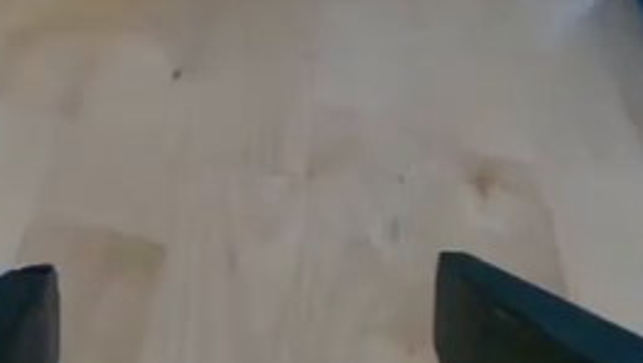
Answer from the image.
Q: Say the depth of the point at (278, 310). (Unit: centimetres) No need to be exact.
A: 26 centimetres
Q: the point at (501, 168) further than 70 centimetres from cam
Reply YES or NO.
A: NO
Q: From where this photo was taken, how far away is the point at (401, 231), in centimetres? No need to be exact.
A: 30 centimetres
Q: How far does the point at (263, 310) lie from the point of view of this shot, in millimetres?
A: 259 millimetres
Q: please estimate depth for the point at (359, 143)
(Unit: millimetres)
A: 328 millimetres
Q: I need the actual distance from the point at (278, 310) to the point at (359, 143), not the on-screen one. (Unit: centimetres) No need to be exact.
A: 9 centimetres
